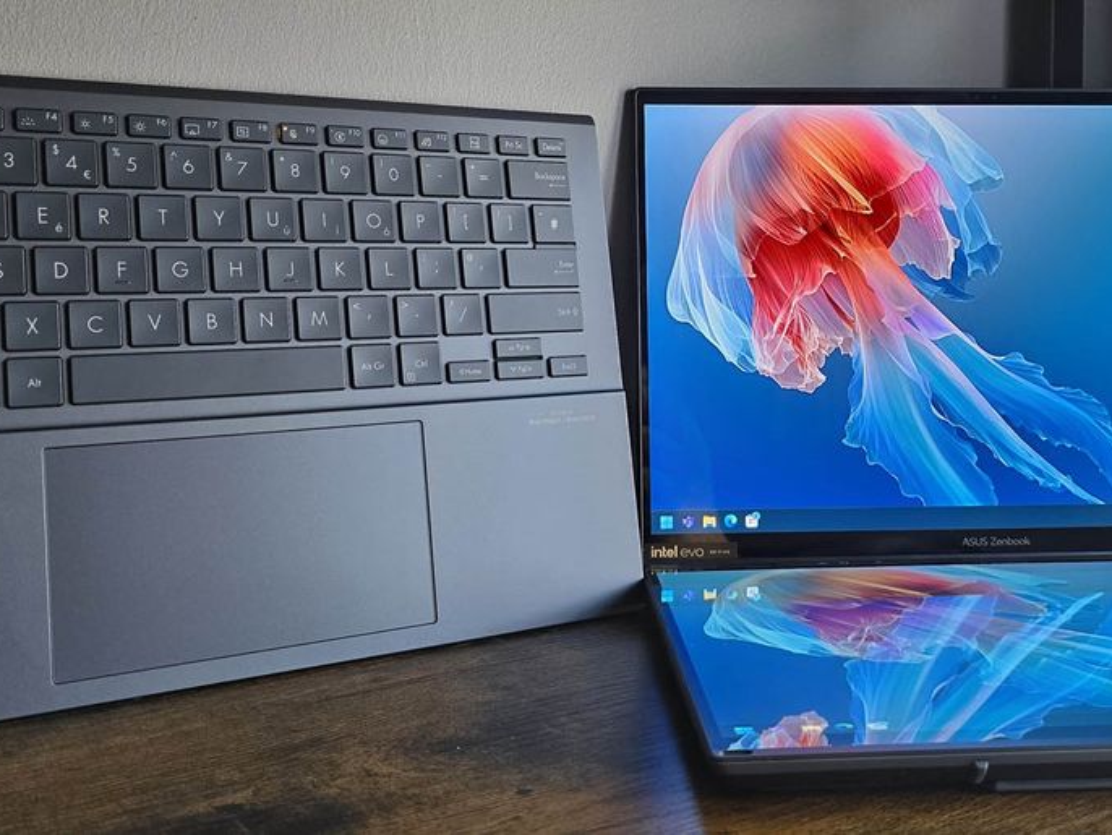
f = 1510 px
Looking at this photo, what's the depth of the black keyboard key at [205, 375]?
Approx. 49.4 cm
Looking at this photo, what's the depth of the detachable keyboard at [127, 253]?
Approx. 49.0 cm
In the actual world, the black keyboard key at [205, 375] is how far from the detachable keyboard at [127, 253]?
Approx. 4.6 cm
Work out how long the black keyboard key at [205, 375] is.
Approx. 9.0 cm
